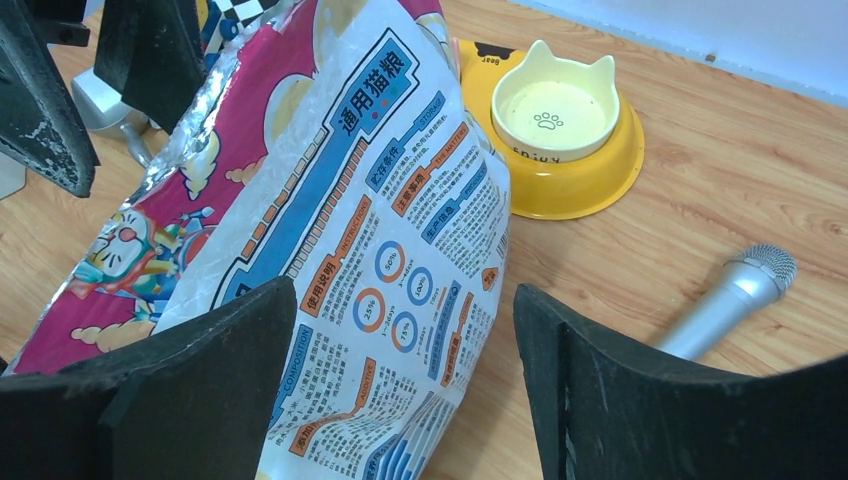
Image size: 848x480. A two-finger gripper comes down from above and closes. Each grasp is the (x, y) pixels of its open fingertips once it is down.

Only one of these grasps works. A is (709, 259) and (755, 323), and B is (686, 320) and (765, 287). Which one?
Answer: A

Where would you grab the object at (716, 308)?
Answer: [[691, 284], [753, 330]]

